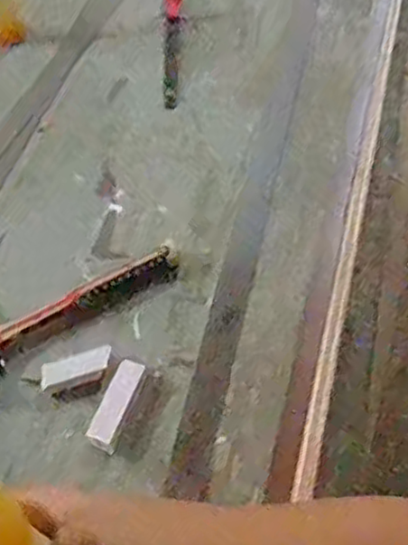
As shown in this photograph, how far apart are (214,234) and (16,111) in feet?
1.231

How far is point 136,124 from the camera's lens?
3.368 ft

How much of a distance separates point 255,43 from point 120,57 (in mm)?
204

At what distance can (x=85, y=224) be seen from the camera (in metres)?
0.908

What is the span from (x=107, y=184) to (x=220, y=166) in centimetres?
15.0

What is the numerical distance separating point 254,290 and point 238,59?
0.442 metres

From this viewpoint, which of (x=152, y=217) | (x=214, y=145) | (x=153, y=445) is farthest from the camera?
(x=214, y=145)

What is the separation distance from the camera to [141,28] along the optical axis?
3.795 feet

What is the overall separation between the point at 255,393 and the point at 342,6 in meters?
0.723

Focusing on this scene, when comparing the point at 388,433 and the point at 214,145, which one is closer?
the point at 388,433

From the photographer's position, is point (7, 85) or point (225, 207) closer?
point (225, 207)

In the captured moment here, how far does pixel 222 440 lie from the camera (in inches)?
27.05

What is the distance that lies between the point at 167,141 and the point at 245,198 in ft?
0.496

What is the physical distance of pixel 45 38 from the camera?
115.0 cm

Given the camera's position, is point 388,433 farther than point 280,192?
No

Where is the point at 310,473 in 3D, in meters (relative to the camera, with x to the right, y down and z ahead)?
(0.089, 0.168, 0.599)

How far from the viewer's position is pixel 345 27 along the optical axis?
3.722ft

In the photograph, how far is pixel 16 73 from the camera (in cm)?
110.3

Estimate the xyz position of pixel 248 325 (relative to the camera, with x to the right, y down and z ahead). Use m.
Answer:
(0.049, 0.058, 0.791)

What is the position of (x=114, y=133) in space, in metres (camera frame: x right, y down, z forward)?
(-0.124, -0.190, 1.017)

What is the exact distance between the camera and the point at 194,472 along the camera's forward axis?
0.668m

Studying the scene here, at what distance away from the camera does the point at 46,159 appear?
98.5 cm

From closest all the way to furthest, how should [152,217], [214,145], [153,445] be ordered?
[153,445] → [152,217] → [214,145]
